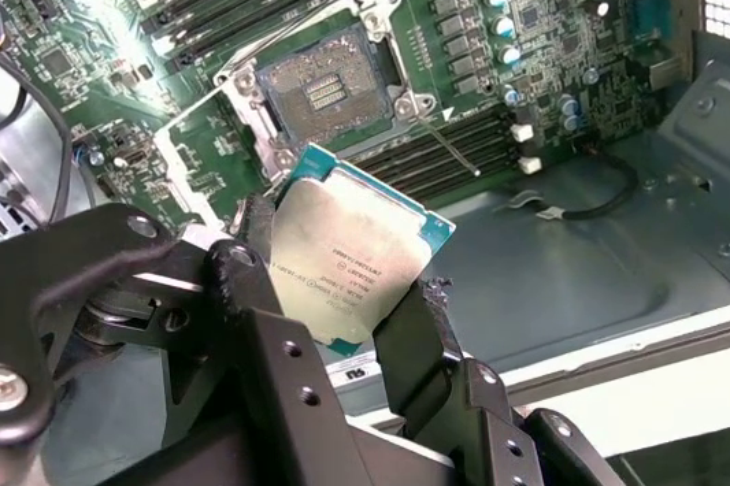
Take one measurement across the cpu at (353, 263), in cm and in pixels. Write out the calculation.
Real span ≈ 4.2 cm
Edges: (273, 217), (406, 294)
Span in the image = √((406 - 273)² + (294 - 217)²) = 154 px
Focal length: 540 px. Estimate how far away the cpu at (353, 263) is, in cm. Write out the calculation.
Depth = focal length × real span / span in the image = 540 × 4.2 / 154 = 14.7 cm
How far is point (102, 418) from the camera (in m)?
0.31
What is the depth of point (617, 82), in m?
0.28
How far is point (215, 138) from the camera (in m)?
0.30
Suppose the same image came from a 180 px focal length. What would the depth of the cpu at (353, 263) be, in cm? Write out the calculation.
Depth = focal length × real span / span in the image = 180 × 4.2 / 154 = 4.9 cm
